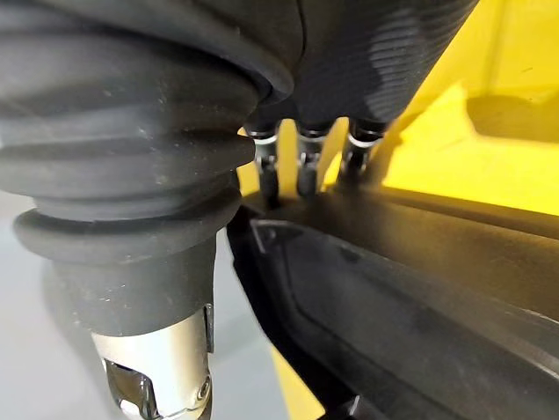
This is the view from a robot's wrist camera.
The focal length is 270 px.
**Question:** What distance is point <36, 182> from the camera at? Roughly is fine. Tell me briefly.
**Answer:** Its depth is about 44 millimeters.

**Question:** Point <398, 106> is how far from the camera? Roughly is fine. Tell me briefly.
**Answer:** It's roughly 96 millimeters from the lens.

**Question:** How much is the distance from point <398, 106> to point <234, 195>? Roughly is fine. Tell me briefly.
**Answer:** About 66 millimeters.

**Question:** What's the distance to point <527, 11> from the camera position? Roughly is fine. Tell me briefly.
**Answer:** It's roughly 125 millimeters from the lens.

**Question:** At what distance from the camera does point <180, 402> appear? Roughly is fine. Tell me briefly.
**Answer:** Looks like 80 millimeters.

